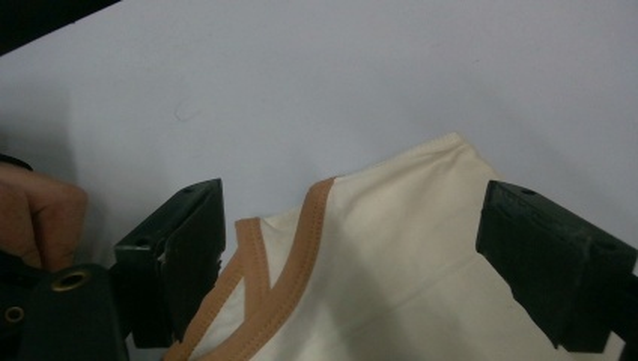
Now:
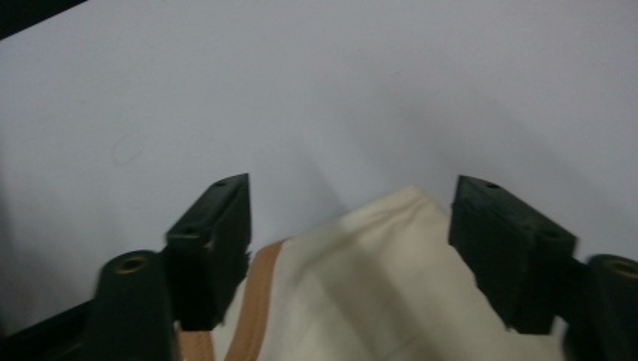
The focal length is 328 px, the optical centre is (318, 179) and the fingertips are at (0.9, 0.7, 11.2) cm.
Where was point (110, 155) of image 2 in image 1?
[173, 112]
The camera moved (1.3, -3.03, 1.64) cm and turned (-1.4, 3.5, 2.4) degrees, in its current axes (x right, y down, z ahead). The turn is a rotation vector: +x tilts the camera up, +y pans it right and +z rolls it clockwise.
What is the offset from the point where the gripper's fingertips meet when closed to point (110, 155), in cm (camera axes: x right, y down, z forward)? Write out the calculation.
Match in image 1: (173, 112)
Lens distortion: small
With the camera's turn undone = (173, 112) rotated by (1.4, -3.5, -2.4) degrees = (145, 108)
Parallax in y = 108 - 155 = -47 px
Pixels from centre = 108 - 179 = -71 px
Depth = (focal length · move down - pixels from centre · move ahead) / parallax = (328 · (-3.03) - (-71) · 1.64) / (-47) = (-993.84 - (-116.44)) / (-47) = -877.4 / (-47) = 18.7 cm
Right of the camera = (x - centre x) · depth / focal length = (110 - 318) · 18.7 / 328 = -11.9 cm
Down from the camera = (y - centre y) · depth / focal length = (155 - 179) · 18.7 / 328 = -1.4 cm
From the fingertips = (right, down, depth) - fingertips = (-11.9, -1.4, 18.7) - (0.9, 0.7, 11.2) = (-12.8, -2.1, 7.5) cm
Would closing now pinch that exact spot? no
